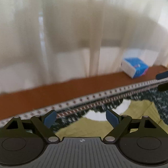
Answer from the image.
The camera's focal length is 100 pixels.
Q: What is the distance between the camera and the white collar near (x=98, y=115), in centimeters? Return JSON.
A: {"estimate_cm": 25.4}
Q: How far away does the brown table near (x=39, y=95) sit from the point where this was shot, in centimeters? Return JSON.
A: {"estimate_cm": 28.8}
Q: I'd like to know the distance between the olive-green sweater near (x=141, y=113) and the white collar near (x=98, y=115). Answer in centimeters. Return JSON.
A: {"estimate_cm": 14.4}
Q: Give the depth of the blue tissue pack near (x=135, y=68) relative to the camera. Answer in centimeters. Return JSON.
A: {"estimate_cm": 37.3}
Q: How far off is point (x=97, y=34) from whoever took this picture, in centimeters? Return JSON.
A: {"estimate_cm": 28.2}
